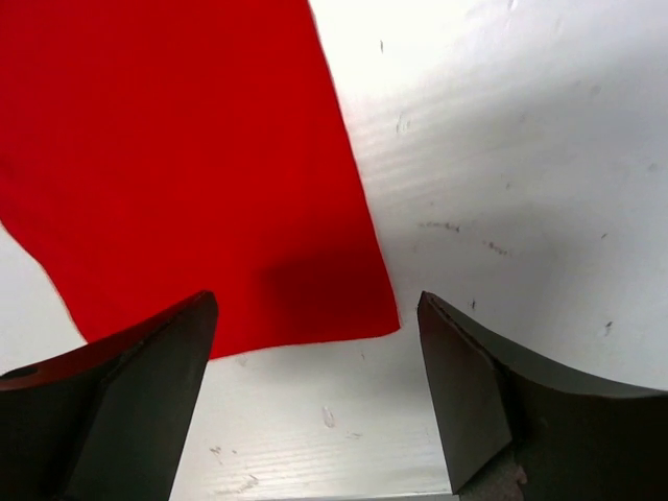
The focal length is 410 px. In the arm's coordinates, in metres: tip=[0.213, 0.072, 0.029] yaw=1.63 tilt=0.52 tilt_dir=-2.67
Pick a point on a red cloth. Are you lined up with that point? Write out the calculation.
Red cloth: at (177, 162)
Going straight down, the gripper lands at: (332, 274)
Error right in the picture ≈ -0.064 m
Error up in the picture ≈ 0.044 m
Picture right, in the arm's axes = (cos(yaw), sin(yaw)) = (cos(1.63), sin(1.63)) = (-0.059, 0.998)
Picture up, in the arm's axes = (-sin(yaw), cos(yaw)) = (-0.998, -0.059)
Move = error right × picture right + error up × picture up = -0.064 × (-0.059, 0.998) + 0.044 × (-0.998, -0.059) = (-0.040, -0.066) m
Target = tip + move = (0.213, 0.072) + (-0.040, -0.066) = (0.173, 0.006) m
Distance to move = √((-0.040)² + (-0.066)²) = 0.077 m
Lined up (within 0.02 m)? 0.077 ≥ 0.02, so no
